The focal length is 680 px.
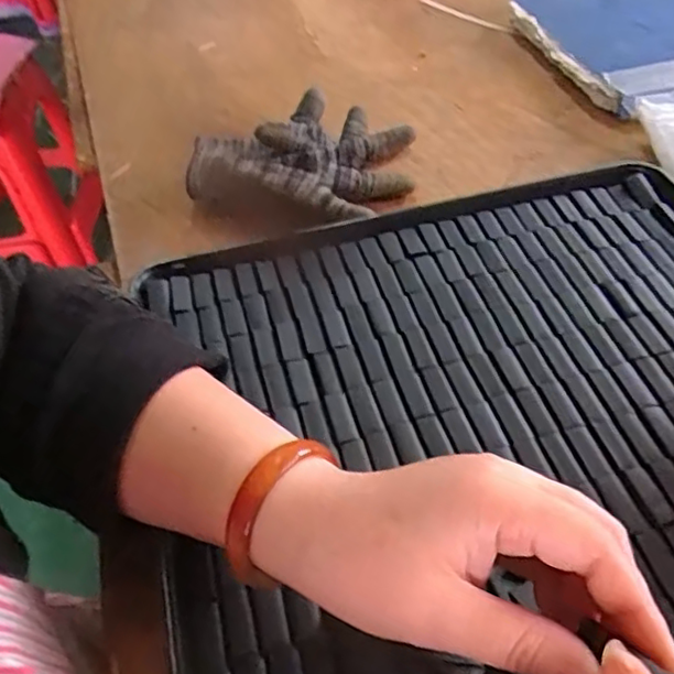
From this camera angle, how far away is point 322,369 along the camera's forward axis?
410mm

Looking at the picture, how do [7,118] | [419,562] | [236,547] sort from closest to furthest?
[419,562] < [236,547] < [7,118]

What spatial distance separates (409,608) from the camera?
22.9cm

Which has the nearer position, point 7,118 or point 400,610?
point 400,610

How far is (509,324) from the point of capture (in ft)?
1.403

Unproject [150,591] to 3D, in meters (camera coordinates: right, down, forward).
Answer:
(-0.092, 0.125, 0.334)

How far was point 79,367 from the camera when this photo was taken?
0.317 meters

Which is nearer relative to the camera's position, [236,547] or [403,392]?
[236,547]

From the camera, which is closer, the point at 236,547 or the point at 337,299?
the point at 236,547

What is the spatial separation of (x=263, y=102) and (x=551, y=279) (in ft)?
1.162

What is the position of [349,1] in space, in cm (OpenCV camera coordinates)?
(1.5, -40.7, 82.6)

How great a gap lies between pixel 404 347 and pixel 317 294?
0.073 m

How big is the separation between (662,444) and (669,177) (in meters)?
0.248

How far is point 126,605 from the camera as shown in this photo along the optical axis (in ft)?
1.117

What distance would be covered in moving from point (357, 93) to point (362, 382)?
0.380 metres

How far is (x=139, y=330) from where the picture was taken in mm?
339

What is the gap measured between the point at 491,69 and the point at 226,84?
271 millimetres

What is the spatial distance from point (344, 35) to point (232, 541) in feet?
2.105

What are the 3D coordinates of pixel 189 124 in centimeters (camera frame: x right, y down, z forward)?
(-14.0, -20.2, 64.7)

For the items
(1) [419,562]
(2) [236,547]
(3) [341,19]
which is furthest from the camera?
(3) [341,19]

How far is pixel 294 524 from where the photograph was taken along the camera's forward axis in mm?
251

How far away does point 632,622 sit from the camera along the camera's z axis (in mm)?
214

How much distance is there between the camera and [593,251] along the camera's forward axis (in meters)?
0.471
